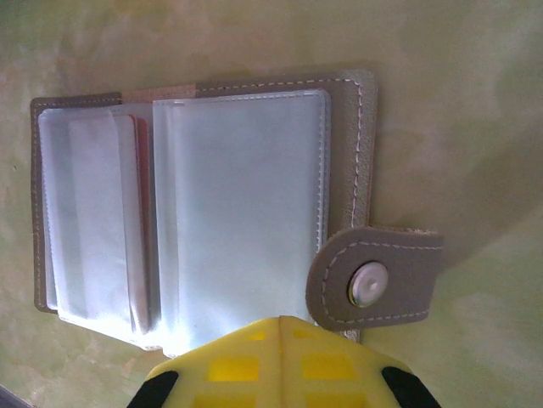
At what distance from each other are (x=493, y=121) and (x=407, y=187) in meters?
0.025

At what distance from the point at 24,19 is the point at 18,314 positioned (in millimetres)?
164

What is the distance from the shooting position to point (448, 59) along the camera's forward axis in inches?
3.18

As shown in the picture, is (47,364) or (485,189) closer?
(485,189)

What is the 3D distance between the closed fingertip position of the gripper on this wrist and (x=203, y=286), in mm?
34

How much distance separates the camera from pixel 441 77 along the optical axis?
8.2 centimetres

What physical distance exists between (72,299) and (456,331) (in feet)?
0.499

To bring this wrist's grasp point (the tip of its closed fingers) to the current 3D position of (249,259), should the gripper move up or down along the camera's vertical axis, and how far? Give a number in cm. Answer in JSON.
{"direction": "up", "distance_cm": 1.9}

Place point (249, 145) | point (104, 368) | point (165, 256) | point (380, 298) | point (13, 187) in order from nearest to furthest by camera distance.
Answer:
point (380, 298) → point (249, 145) → point (165, 256) → point (104, 368) → point (13, 187)

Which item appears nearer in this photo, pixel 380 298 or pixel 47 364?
pixel 380 298

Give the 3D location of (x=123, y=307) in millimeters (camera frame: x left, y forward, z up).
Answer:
(61, 132, -41)

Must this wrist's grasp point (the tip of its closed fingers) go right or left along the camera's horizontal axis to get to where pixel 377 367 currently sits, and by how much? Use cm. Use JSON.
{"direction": "right", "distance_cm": 1.8}

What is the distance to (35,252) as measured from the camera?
17.9 centimetres

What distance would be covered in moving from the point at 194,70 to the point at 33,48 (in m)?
0.103

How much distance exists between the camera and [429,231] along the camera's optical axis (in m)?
0.087

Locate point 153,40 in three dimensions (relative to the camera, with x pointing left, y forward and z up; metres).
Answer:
(0.045, 0.124, 0.062)

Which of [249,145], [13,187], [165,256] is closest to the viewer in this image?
[249,145]

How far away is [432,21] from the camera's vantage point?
0.081 meters

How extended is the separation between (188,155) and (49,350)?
0.159 meters

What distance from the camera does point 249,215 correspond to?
0.102 metres

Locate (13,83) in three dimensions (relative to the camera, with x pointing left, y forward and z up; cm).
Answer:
(13.6, 17.1, 6.3)

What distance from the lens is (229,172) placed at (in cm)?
10.3

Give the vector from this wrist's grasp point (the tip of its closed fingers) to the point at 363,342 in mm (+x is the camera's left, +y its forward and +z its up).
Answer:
(-25, 5, -5)

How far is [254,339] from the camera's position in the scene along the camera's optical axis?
3.04 inches

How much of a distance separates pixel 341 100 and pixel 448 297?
60mm

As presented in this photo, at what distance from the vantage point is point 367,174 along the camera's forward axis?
0.089 meters

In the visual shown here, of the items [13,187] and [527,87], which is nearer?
[527,87]
